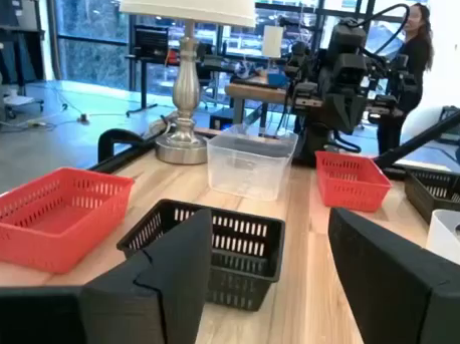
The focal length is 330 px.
Before grasping the red basket at x=17, y=235, does the gripper need to go left? Return JSON. -> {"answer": true}
Please tell me the depth of the red basket at x=17, y=235 as seen from the camera. [cm] Return JSON. -> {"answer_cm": 32.3}
To aim the TCP right at the red basket at x=17, y=235, is that up or down in the image? Return JSON. -> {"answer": "down"}
